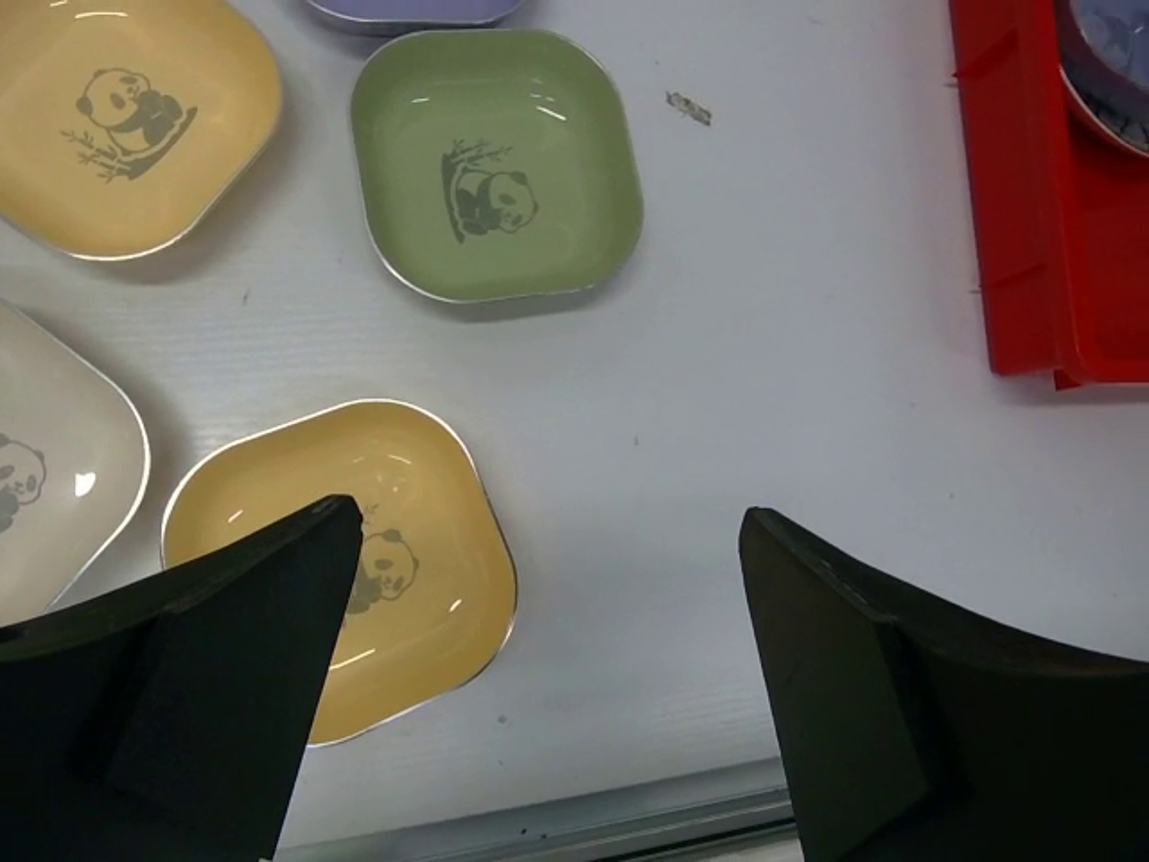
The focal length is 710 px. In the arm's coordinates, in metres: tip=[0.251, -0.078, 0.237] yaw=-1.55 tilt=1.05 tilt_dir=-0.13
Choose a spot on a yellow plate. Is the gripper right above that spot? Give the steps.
Yellow plate: pixel (446, 584)
Going straight down, the gripper lands at: (457, 529)
Offset right in the picture: about -0.004 m
Offset up in the picture: about -0.028 m
Picture right, in the arm's axes = (cos(yaw), sin(yaw)) = (cos(-1.55), sin(-1.55)) = (0.021, -1.000)
Picture up, in the arm's axes = (-sin(yaw), cos(yaw)) = (1.000, 0.021)
Move = offset right * picture right + offset up * picture up = -0.004 * (0.021, -1.000) + (-0.028) * (1.000, 0.021) = (-0.028, 0.003) m
Target = tip + move = (0.251, -0.078) + (-0.028, 0.003) = (0.223, -0.075) m
Length of the move = sqrt((-0.028)^2 + 0.003^2) = 0.028 m
Lined up (within 0.02 m)? 0.028 >= 0.02, so no
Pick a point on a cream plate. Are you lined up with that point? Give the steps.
Cream plate: pixel (54, 467)
Going straight down, the gripper lands at: (457, 529)
Offset right in the picture: about -0.186 m
Offset up in the picture: about 0.025 m
Picture right, in the arm's axes = (cos(yaw), sin(yaw)) = (cos(-1.55), sin(-1.55)) = (0.021, -1.000)
Picture up, in the arm's axes = (-sin(yaw), cos(yaw)) = (1.000, 0.021)
Move = offset right * picture right + offset up * picture up = -0.186 * (0.021, -1.000) + 0.025 * (1.000, 0.021) = (0.021, 0.187) m
Target = tip + move = (0.251, -0.078) + (0.021, 0.187) = (0.272, 0.109) m
Length of the move = sqrt(0.021^2 + 0.187^2) = 0.188 m
Lined up (within 0.02 m)? 0.188 >= 0.02, so no
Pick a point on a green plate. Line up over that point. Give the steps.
Green plate: pixel (498, 162)
Going straight down, the gripper lands at: (457, 529)
Offset right in the picture: about 0.015 m
Offset up in the picture: about 0.202 m
Picture right, in the arm's axes = (cos(yaw), sin(yaw)) = (cos(-1.55), sin(-1.55)) = (0.021, -1.000)
Picture up, in the arm's axes = (-sin(yaw), cos(yaw)) = (1.000, 0.021)
Move = offset right * picture right + offset up * picture up = 0.015 * (0.021, -1.000) + 0.202 * (1.000, 0.021) = (0.202, -0.011) m
Target = tip + move = (0.251, -0.078) + (0.202, -0.011) = (0.453, -0.089) m
Length of the move = sqrt(0.202^2 + (-0.011)^2) = 0.202 m
Already lined up (within 0.02 m)? 0.202 >= 0.02, so no
